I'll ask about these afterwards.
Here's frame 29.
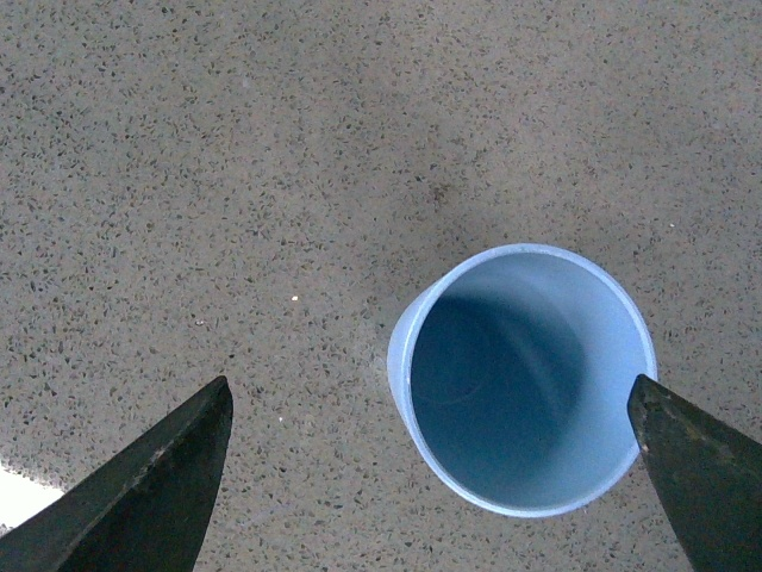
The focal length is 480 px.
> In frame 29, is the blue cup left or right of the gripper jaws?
right
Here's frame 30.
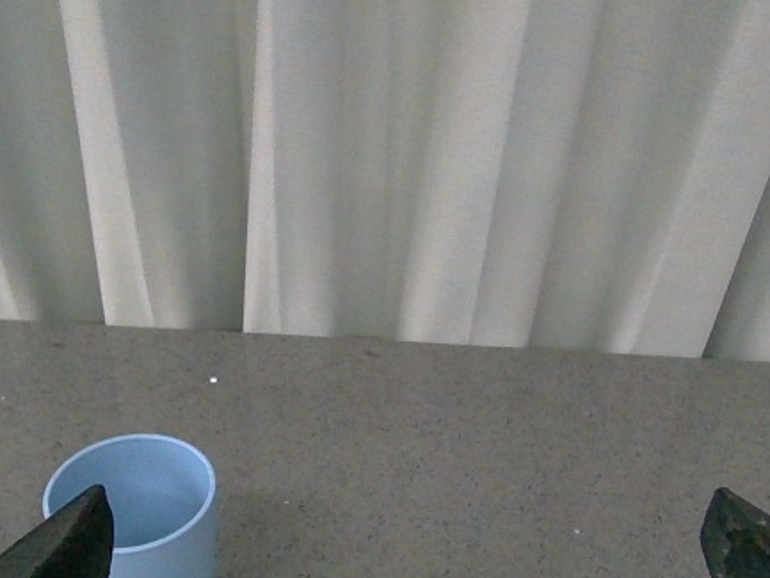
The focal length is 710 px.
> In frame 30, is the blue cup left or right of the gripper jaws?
left
